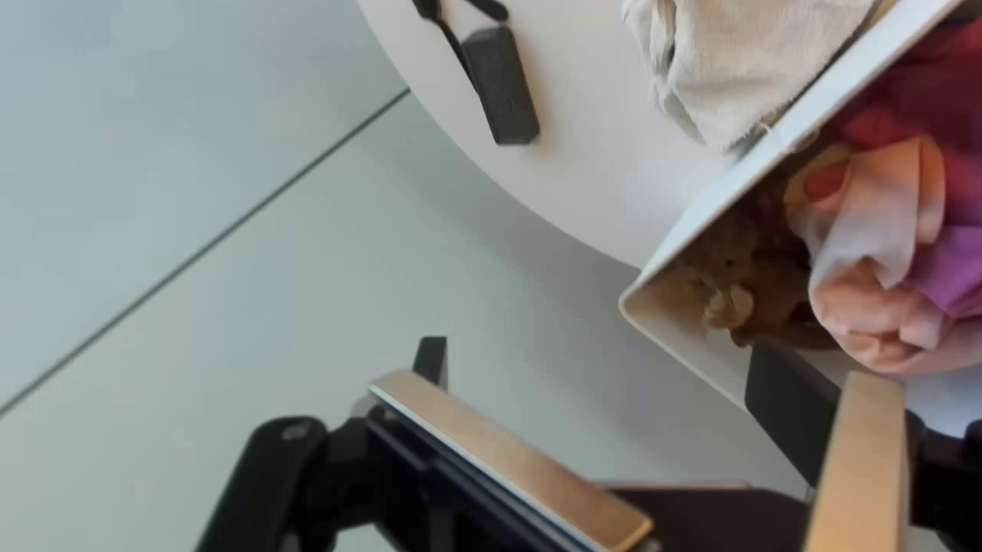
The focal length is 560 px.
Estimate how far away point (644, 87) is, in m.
0.558
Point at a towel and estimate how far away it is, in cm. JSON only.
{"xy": [734, 54], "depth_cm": 44.4}
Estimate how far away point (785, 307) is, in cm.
47.7
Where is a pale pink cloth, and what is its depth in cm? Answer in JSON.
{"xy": [864, 227], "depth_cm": 37.3}
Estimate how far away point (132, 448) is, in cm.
70.9
